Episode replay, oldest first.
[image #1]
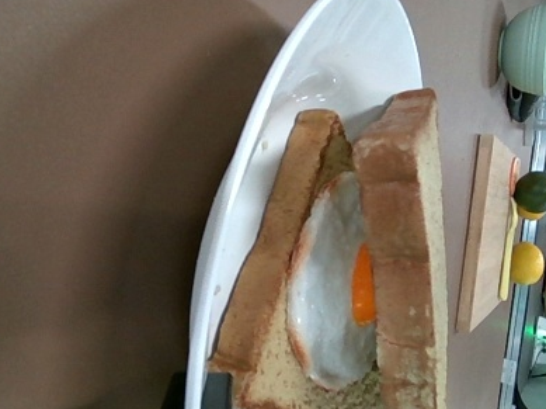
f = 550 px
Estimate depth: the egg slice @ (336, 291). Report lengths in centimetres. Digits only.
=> 19.3
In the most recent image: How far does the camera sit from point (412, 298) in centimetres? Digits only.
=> 17.1
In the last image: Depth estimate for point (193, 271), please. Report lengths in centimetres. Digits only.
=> 17.9
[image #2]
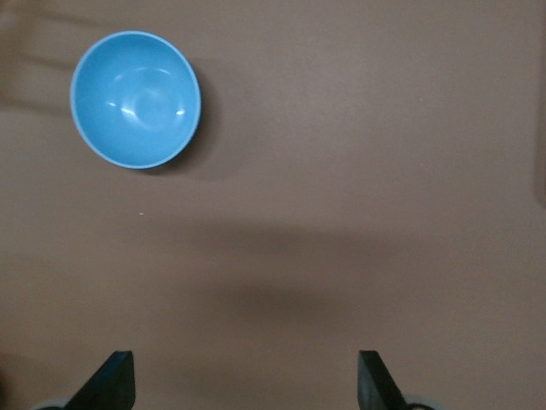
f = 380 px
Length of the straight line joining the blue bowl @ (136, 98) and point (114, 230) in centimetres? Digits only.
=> 15.8
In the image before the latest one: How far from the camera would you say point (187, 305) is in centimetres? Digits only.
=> 17.8
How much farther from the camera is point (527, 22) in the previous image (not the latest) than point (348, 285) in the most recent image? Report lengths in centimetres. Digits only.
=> 25.9
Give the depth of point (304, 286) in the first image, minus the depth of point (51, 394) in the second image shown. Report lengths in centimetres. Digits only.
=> -30.5
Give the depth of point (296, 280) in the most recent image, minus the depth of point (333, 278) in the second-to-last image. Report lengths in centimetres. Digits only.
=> 25.5
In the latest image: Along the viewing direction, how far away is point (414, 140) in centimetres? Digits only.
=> 41.8
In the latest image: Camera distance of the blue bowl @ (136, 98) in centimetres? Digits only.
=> 42.2
